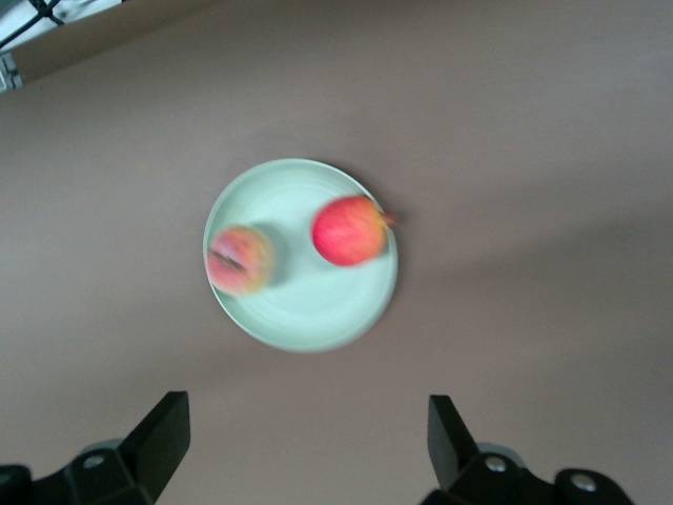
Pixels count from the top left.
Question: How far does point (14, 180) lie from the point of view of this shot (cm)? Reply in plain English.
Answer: Its depth is about 52.8 centimeters.

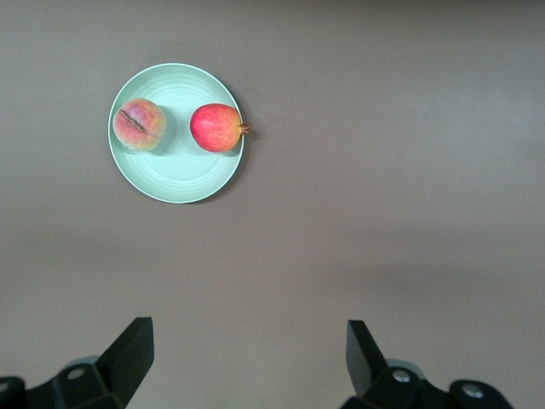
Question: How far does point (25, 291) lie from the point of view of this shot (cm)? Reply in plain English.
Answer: Its depth is about 62.3 centimeters.

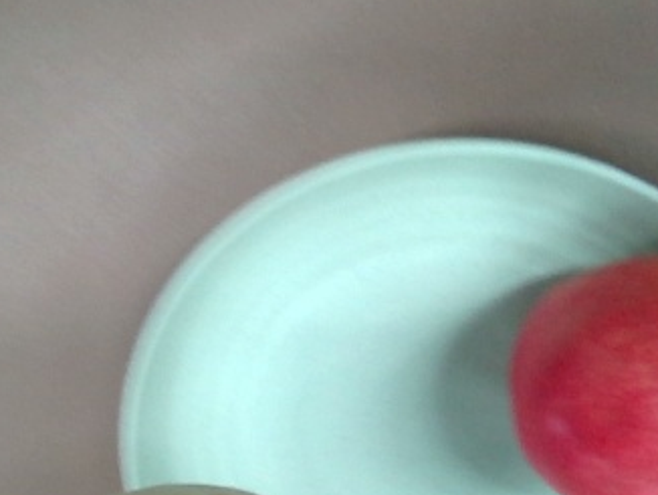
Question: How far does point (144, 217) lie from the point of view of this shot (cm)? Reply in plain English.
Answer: Its depth is about 28.3 centimeters.

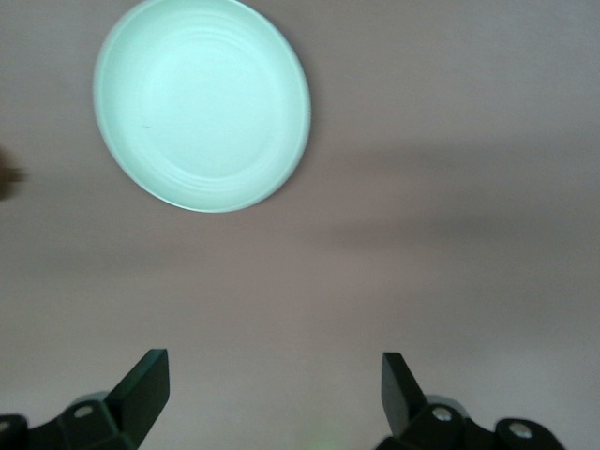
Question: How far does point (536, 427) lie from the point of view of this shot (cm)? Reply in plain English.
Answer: Its depth is about 9.4 centimeters.

